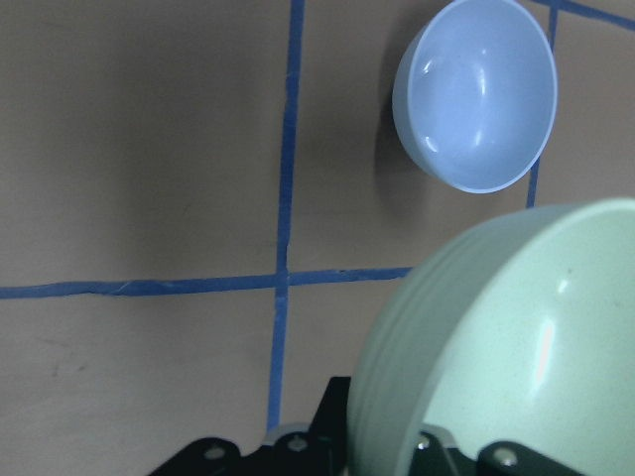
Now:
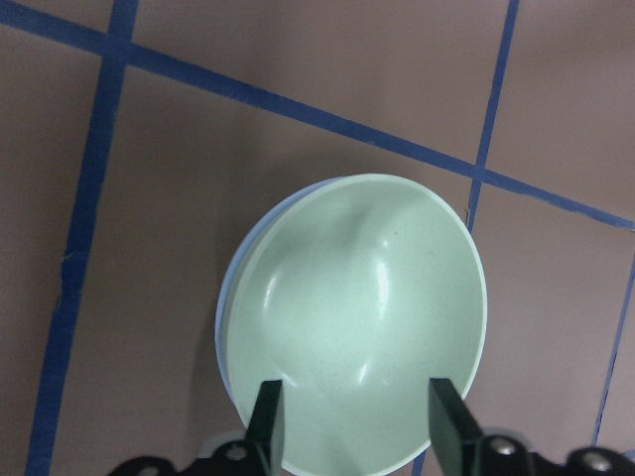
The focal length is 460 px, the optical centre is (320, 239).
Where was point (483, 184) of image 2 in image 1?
[559, 11]
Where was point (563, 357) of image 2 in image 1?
out of view
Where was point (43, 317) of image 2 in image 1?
[279, 114]
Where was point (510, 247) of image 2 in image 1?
[585, 64]
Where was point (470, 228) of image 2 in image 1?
[551, 49]
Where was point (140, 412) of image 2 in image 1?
[338, 181]
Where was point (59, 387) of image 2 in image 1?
[292, 161]
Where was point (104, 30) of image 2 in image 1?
out of view
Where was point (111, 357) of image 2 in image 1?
[318, 142]
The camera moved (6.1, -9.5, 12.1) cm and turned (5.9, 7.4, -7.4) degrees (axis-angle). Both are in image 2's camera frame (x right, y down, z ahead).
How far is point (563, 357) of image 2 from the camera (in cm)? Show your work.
In image 1: out of view, so can't triangulate
Depth ≈ 41.2 cm
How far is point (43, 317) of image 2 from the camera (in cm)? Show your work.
In image 1: (279, 114)
Lens distortion: small
Without the rotation = (279, 114) rotated by (-5.9, -7.4, 7.4) degrees = (233, 154)
Disparity in x = 233 - 43 = 190 px
Pixels from centre = 233 - 320 = -87 px
Depth = (focal length · move right - pixels from centre · move ahead) / disparity = (460 · 6.1 - (-87) · 12.1) / 190 = (2806 - (-1052.7)) / 190 = 3858.7 / 190 = 20.3 cm
